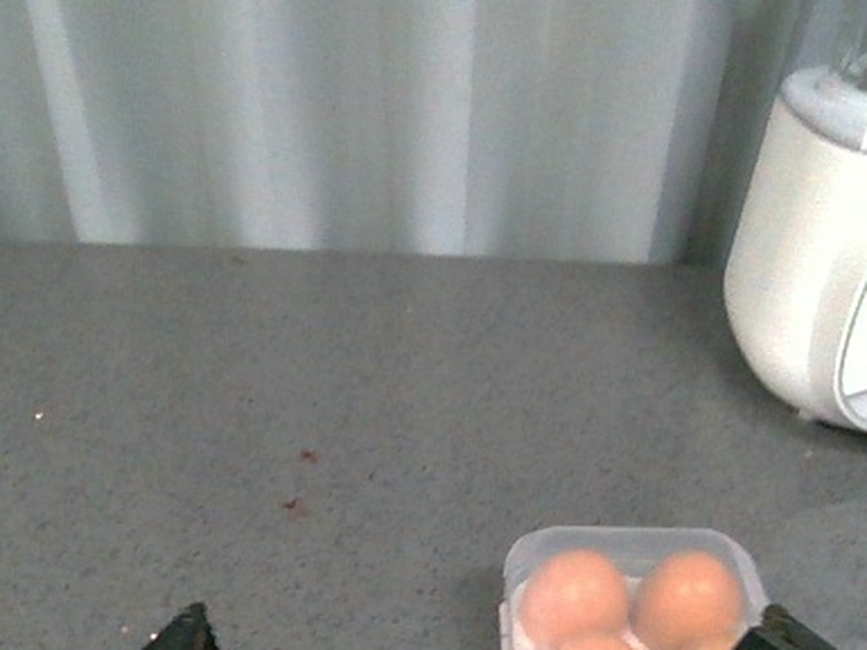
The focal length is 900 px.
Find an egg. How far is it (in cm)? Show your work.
Position in the image: (689, 599)
Opposite edges: (635, 603), (741, 603)
Size in pixels = 741 - 635 = 106 px
Real size ~ 4.0 cm
Depth = focal length * real size / size in pixels = 900 * 4.0 / 106 = 34.0 cm
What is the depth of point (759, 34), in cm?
64.6
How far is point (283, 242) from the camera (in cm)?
75.4
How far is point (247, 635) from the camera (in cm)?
40.2
